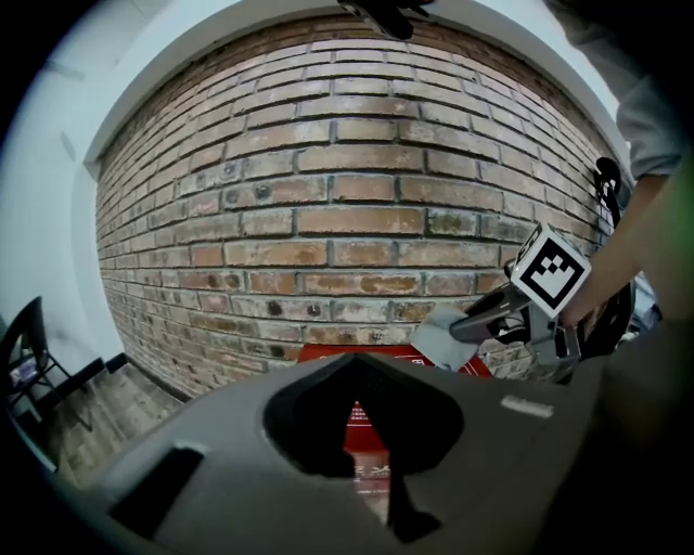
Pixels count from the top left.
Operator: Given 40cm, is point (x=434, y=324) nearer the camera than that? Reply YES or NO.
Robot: YES
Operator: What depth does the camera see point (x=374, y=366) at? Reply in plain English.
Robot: Along the camera's viewing axis, point (x=374, y=366) is 8.5cm out.
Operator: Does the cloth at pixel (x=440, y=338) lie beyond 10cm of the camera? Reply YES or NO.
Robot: YES
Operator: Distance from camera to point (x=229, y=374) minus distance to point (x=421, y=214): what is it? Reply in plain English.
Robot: The depth gap between point (x=421, y=214) and the farther point (x=229, y=374) is 12.2cm.
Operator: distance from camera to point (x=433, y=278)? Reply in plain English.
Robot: Point (x=433, y=278) appears at a camera distance of 30.3cm.
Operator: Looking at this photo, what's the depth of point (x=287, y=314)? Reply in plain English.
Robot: Point (x=287, y=314) appears at a camera distance of 33.4cm.
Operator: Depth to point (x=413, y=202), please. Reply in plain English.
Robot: The distance from the camera to point (x=413, y=202) comes out to 27.4cm.
